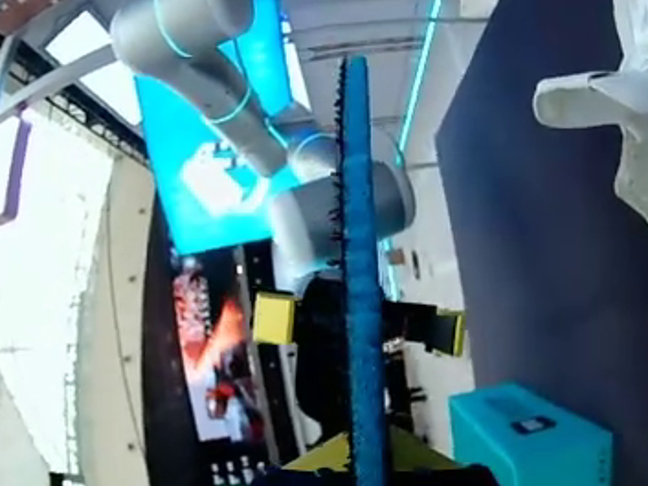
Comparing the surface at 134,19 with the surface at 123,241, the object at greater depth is the surface at 123,241.
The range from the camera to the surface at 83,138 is 15.2 feet.
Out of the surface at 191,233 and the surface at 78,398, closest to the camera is the surface at 191,233.
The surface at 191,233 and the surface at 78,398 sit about 15.0 feet from each other.
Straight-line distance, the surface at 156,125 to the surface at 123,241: 15.3 feet.
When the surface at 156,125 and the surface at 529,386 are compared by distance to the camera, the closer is the surface at 529,386.
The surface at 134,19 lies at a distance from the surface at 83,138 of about 17.9 feet.
